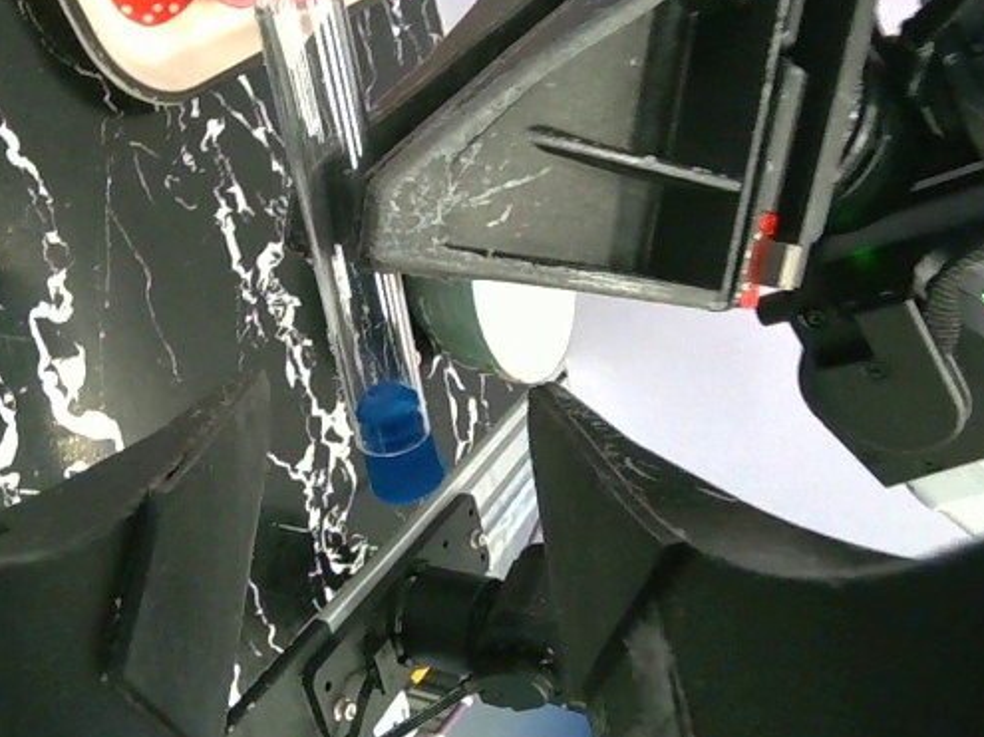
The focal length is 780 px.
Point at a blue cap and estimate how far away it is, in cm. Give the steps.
Position in the image: (402, 459)
Edges: (364, 451), (429, 435)
Span in the image = √((429 - 364)² + (451 - 435)²) = 67 px
Real span ≈ 1.0 cm
Depth = focal length × real span / span in the image = 780 × 1.0 / 67 = 11.6 cm
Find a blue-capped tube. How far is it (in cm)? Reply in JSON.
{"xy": [301, 12], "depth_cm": 10.0}
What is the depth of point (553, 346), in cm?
57.5
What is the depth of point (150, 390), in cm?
37.7
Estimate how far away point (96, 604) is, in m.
0.06
